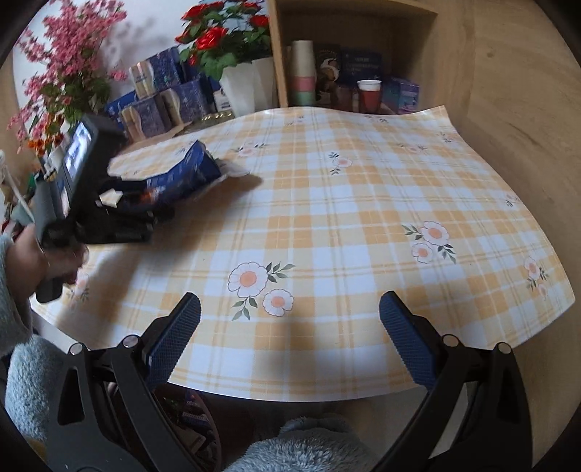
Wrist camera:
Q1. Where in the image can you see any box? Answer in JSON.
A1. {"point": [185, 174]}

Q2. Depth reading at the spot at (370, 214), in centimeters? Answer in JSON.
A2. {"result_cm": 25.0}

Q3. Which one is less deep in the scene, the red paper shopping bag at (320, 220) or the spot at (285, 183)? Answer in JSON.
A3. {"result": null}

